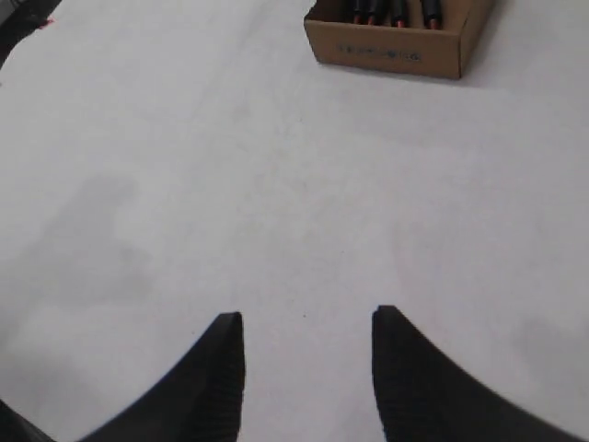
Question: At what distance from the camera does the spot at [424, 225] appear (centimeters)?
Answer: 33.5 cm or so.

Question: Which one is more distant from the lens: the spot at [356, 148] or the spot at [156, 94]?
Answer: The spot at [156, 94].

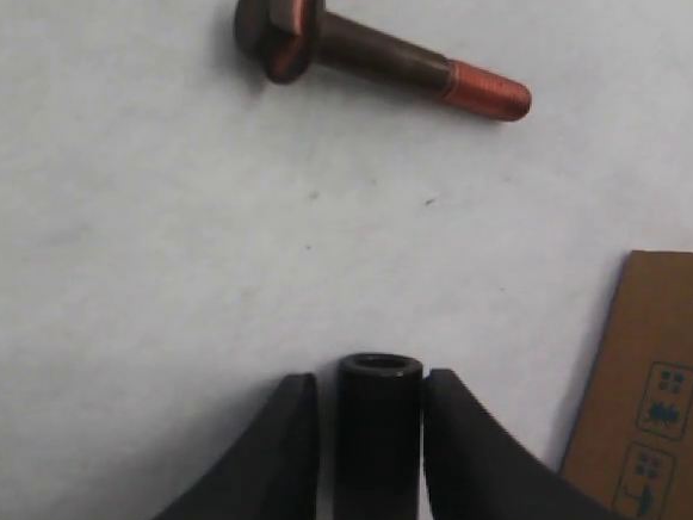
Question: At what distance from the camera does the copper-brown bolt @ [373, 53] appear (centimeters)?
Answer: 10.8 cm or so.

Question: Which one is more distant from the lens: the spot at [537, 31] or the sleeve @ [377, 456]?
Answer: The spot at [537, 31].

